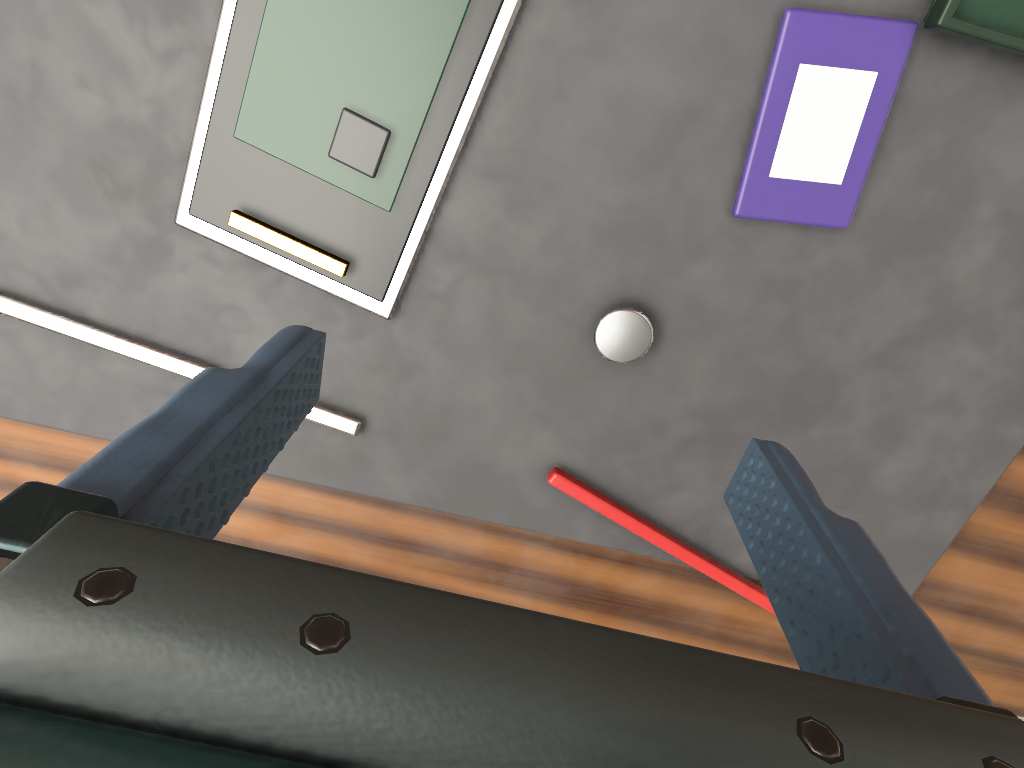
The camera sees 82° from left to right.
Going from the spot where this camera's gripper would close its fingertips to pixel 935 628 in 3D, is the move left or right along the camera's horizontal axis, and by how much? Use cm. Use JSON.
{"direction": "right", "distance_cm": 6.6}

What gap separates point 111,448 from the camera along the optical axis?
0.089 meters

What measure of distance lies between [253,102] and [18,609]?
357mm

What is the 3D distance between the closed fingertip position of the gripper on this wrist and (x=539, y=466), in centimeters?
30.7

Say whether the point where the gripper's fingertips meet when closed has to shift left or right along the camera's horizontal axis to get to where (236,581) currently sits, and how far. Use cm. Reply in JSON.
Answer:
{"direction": "left", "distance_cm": 3.3}

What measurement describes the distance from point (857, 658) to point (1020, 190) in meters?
0.397

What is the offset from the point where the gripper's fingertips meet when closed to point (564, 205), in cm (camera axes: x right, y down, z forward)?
(2.7, -12.1, 21.6)

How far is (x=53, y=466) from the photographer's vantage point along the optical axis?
485 millimetres

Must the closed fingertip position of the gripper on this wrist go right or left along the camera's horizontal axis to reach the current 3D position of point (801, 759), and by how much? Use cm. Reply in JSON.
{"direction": "right", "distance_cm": 2.2}

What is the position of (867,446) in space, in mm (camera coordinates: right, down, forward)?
(266, 47, 437)

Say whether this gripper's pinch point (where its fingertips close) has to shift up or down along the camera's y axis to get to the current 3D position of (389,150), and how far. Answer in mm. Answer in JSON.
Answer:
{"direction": "up", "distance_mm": 148}

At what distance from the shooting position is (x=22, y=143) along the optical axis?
0.362 meters

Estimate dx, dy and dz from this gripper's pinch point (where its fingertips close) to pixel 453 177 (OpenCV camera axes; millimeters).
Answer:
(-42, -137, 211)

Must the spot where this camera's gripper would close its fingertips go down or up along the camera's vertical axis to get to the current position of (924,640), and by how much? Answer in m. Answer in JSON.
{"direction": "down", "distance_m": 0.033}

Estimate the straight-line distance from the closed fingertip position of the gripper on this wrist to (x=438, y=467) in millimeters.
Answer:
317

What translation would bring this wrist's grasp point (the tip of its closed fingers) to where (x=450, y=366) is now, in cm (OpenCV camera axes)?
(-5.0, -2.1, 26.7)

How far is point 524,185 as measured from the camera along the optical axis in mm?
364

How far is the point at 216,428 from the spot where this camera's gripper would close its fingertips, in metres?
0.077

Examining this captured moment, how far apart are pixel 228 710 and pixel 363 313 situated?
373 mm

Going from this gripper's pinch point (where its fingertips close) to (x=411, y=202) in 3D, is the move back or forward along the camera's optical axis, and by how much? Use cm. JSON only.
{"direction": "forward", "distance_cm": 20.9}
